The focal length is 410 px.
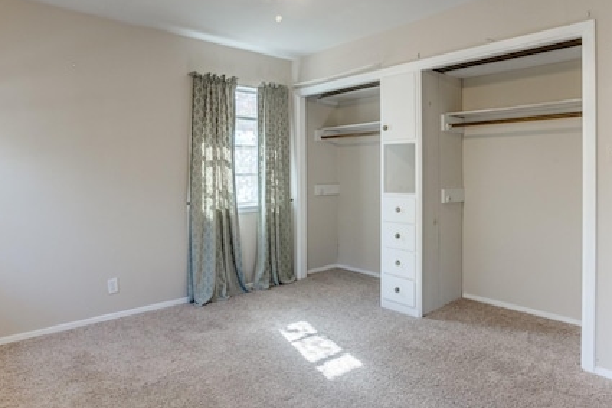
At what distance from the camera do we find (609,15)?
220cm

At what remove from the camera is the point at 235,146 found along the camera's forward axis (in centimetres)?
437

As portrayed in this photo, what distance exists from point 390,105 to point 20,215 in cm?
300

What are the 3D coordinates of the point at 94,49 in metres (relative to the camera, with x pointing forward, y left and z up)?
(3.51, 1.72, 1.28)

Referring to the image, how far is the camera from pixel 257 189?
4552 mm

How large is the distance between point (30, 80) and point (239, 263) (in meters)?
2.32

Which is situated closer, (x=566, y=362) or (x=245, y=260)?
(x=566, y=362)

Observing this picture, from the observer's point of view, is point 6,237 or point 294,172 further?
point 294,172

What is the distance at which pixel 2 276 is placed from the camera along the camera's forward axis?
329cm

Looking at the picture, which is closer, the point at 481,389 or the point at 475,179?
the point at 481,389

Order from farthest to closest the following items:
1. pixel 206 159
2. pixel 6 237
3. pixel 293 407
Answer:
pixel 206 159 > pixel 6 237 > pixel 293 407

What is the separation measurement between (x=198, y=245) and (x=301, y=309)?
44.8 inches

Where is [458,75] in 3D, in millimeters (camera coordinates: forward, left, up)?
(3621, -1427, 1196)

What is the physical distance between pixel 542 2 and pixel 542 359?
2371mm

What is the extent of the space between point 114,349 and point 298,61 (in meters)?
3.28

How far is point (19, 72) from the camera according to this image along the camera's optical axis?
127 inches

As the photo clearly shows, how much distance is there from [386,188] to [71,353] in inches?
106

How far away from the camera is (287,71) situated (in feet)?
15.4

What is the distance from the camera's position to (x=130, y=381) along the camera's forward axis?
271 centimetres

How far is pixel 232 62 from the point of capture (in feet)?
14.0

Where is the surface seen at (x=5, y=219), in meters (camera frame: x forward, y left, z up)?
(3.26, 2.13, -0.09)

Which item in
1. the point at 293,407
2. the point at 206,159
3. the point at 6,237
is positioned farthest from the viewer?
the point at 206,159

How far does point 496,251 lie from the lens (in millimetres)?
3667
